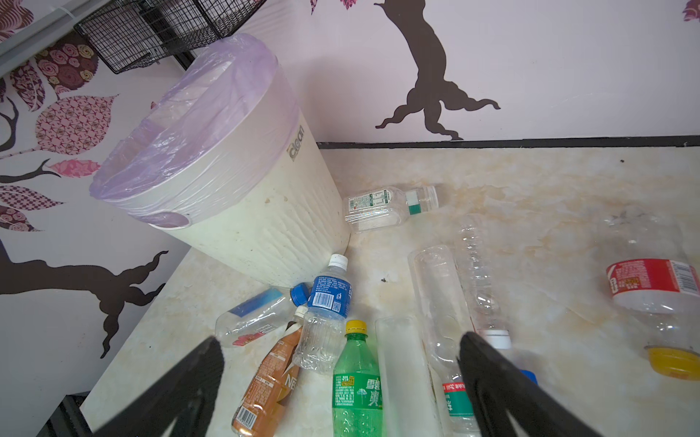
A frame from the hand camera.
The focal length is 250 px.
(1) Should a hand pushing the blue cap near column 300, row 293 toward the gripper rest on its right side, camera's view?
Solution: no
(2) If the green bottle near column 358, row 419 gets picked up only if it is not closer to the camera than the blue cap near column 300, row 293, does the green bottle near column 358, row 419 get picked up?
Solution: no
